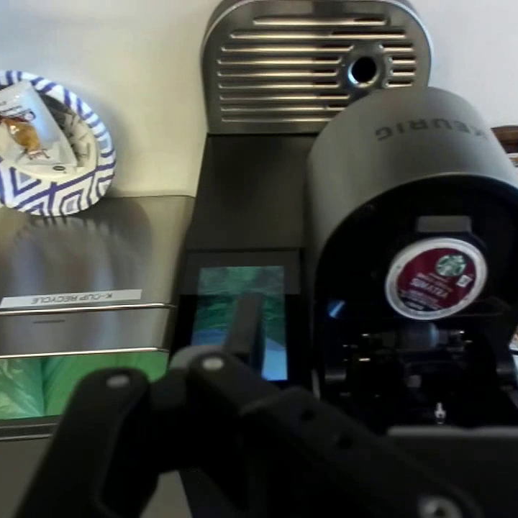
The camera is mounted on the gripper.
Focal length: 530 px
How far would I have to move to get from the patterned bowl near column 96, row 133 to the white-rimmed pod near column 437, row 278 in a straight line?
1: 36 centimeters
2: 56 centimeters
1
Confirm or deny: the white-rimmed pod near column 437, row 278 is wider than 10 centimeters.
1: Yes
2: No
2
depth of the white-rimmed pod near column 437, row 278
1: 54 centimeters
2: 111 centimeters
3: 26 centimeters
3
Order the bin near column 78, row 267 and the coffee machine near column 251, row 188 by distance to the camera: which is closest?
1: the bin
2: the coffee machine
2
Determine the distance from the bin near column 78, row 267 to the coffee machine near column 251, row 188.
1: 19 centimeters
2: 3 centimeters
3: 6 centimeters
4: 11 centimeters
1
